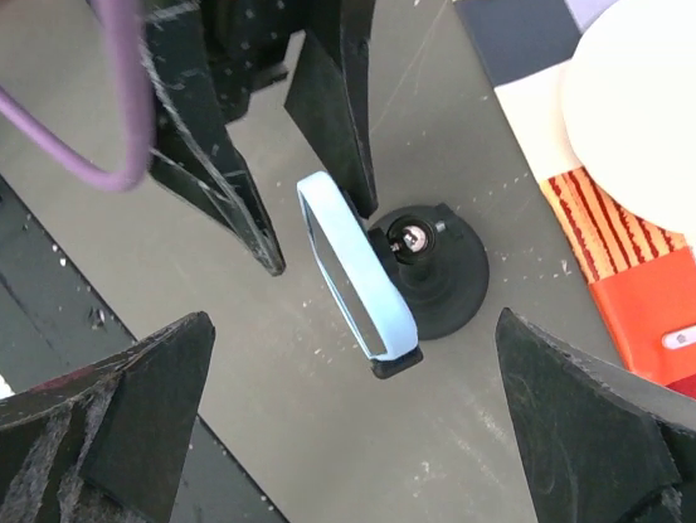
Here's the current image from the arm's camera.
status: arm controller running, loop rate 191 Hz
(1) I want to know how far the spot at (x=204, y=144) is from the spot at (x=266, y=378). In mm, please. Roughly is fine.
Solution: About 285 mm apart.
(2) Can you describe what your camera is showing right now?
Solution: Black gripper jaws reach over a grey surface where a round black base holds a light blue band-like object, with a purple cable at the upper left and a white round object and colourful items at the right.
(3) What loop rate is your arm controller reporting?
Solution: My arm controller is reporting a loop rate of 191 Hz.
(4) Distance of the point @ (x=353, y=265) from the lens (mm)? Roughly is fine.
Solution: About 172 mm.
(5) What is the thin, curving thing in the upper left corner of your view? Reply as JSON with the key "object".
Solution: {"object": "purple cable"}
